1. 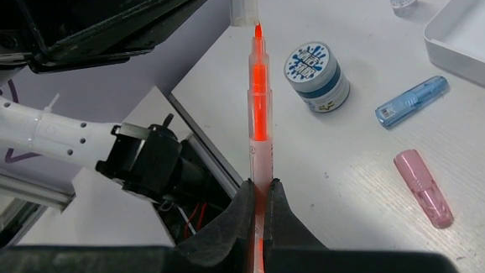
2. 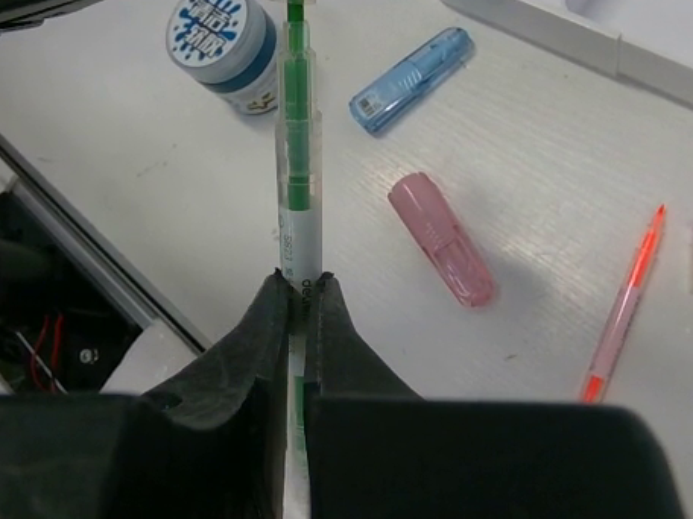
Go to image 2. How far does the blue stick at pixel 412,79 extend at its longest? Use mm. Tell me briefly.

around 84 mm

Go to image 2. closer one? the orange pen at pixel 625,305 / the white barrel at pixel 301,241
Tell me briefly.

the white barrel

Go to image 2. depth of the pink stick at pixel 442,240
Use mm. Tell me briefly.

About 333 mm from the camera.

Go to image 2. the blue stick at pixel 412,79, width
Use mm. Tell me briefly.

It's about 26 mm across.

